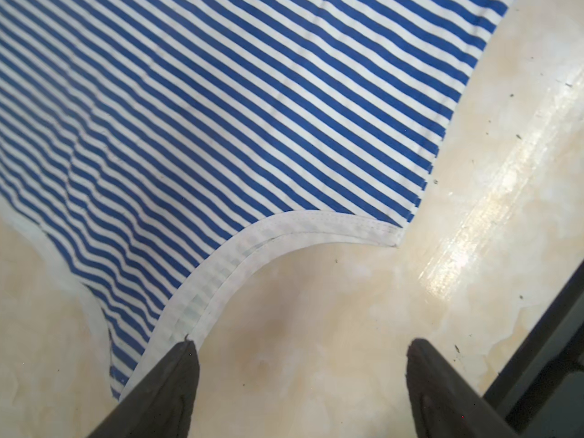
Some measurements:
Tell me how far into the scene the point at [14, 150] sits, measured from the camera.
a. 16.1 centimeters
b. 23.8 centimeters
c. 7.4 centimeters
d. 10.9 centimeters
b.

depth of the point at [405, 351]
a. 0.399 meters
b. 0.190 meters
b.

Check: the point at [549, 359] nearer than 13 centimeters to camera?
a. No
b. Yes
a.

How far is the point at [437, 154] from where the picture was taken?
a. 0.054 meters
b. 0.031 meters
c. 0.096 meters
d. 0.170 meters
d.

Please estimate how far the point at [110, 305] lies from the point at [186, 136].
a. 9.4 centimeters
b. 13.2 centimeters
b.

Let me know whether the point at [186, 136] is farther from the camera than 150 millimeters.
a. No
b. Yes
b.

